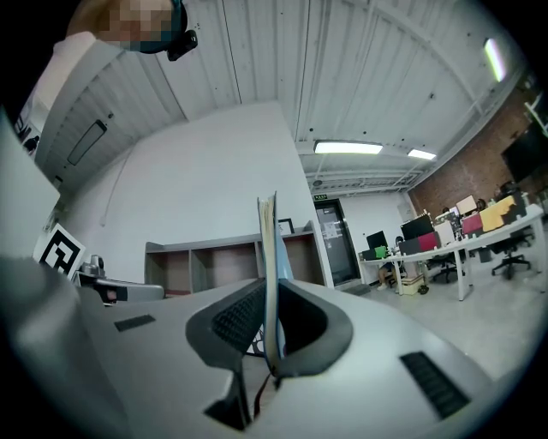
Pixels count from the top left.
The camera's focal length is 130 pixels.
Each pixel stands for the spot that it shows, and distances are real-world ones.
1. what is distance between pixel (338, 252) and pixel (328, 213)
around 1.1 metres
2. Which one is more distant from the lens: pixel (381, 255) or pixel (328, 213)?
pixel (328, 213)
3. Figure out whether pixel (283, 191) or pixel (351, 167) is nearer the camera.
pixel (283, 191)
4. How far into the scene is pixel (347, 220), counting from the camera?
around 3.3 metres
